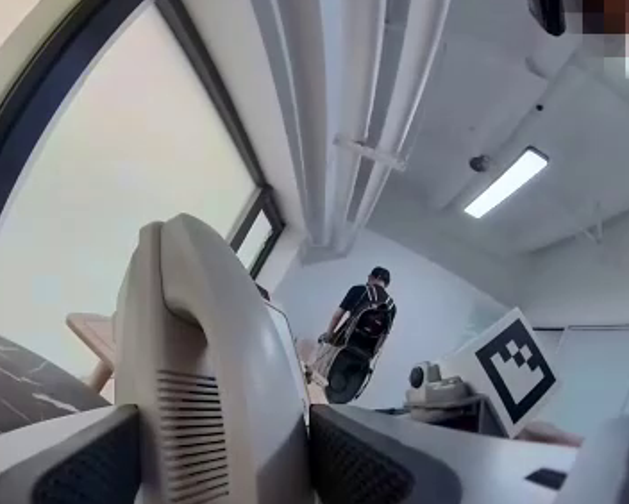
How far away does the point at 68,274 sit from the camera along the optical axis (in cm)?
75.6

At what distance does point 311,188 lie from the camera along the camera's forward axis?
233.1cm

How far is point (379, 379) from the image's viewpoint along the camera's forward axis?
3.551 meters

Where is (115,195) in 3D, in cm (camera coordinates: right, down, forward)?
(-76.8, -24.6, 86.6)

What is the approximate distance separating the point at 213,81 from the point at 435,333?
3.926 metres

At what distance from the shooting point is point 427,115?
2.692m

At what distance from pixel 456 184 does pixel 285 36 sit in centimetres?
311.9

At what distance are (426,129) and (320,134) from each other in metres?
1.809

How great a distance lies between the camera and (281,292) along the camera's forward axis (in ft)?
10.928

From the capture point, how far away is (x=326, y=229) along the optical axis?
3.252 metres

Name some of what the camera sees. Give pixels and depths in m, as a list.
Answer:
- handset [195, 428]: 0.087 m

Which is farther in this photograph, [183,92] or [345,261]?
[345,261]

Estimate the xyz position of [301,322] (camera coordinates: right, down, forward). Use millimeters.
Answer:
(-155, 933, 3537)

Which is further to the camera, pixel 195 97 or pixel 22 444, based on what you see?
pixel 195 97

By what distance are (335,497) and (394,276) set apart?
3.941 metres

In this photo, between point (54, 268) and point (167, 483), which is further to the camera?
point (54, 268)

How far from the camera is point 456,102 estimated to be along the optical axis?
2.383 m

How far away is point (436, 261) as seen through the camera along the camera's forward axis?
3971mm
